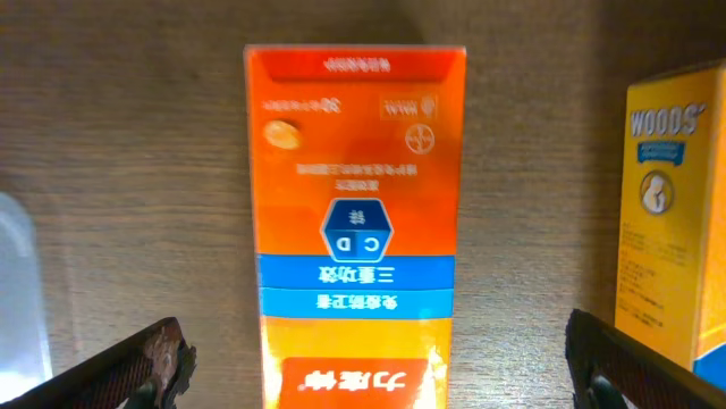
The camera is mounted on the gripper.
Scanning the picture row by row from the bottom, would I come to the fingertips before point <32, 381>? no
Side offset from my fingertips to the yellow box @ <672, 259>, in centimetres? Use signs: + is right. 11.0
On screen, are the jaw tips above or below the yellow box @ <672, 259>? below
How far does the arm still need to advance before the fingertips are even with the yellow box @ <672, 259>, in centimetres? 3.8
